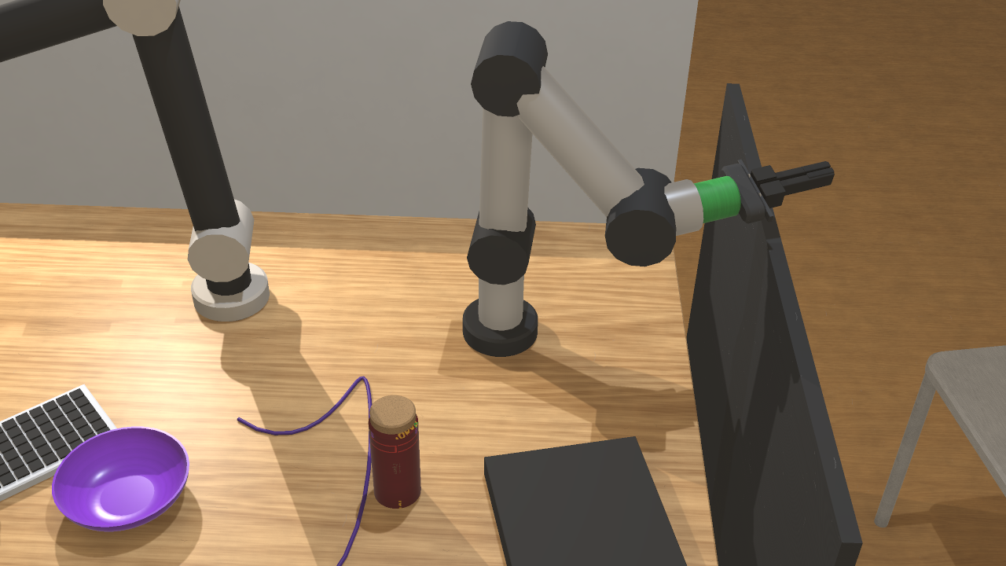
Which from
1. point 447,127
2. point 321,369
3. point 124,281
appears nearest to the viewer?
point 321,369

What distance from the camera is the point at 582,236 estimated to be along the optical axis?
1.92m

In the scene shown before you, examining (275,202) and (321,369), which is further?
(275,202)

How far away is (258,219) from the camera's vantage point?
1.94 meters

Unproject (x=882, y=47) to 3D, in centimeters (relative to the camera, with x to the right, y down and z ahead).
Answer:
(137.7, -85.5, 407.2)

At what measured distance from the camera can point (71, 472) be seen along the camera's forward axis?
4.766 feet

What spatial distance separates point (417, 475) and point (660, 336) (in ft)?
1.59

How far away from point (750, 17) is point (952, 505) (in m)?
2.37

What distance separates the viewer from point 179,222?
1933 millimetres

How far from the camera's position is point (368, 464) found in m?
1.50

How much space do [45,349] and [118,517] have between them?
37.4 centimetres

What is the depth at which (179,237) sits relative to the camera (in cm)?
189.8

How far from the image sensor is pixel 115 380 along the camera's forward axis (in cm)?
162.6

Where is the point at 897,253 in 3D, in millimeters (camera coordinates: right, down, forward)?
(1089, -81, 3097)

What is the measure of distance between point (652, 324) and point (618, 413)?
20.8 cm

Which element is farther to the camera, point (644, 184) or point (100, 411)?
point (100, 411)

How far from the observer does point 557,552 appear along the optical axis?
135.7cm
